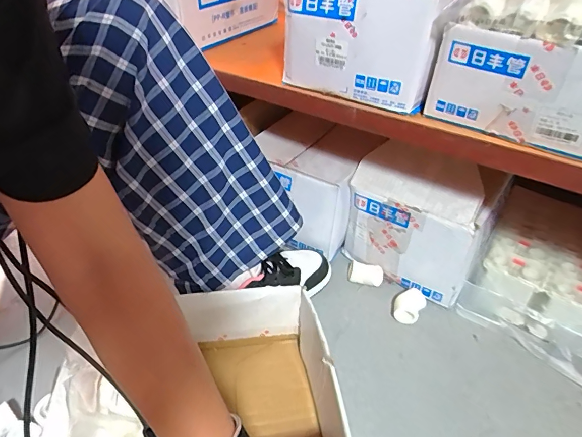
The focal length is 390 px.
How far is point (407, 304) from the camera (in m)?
0.604
